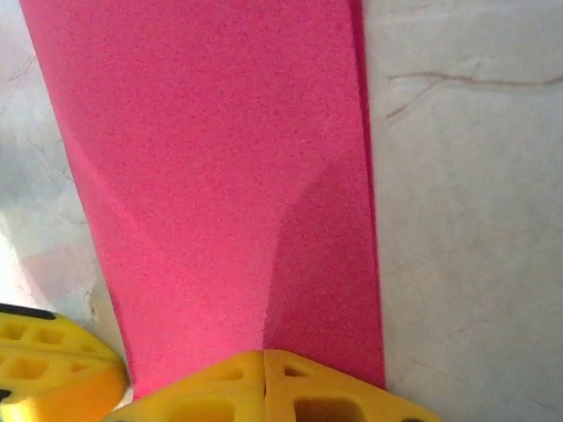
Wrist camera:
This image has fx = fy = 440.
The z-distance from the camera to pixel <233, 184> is 8.3 cm.
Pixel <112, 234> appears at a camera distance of 12.4 cm.
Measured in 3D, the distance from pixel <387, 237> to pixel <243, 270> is 3.5 cm.
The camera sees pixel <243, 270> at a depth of 8.9 cm.
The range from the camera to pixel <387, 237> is 6.5 cm.
